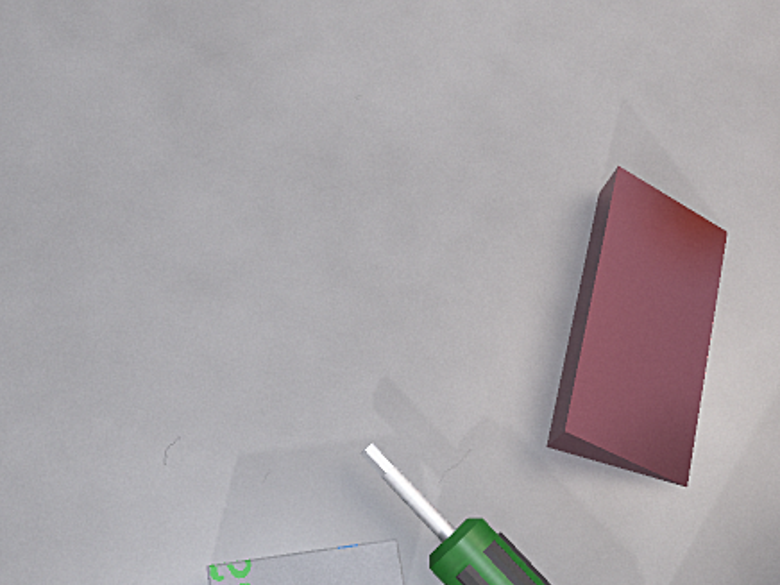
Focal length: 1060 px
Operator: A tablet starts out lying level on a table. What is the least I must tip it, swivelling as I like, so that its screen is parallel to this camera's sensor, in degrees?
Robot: 24
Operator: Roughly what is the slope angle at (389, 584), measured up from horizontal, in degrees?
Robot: 0
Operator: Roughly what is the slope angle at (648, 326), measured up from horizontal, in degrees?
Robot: 22
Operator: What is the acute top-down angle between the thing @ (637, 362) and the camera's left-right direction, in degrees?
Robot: 76
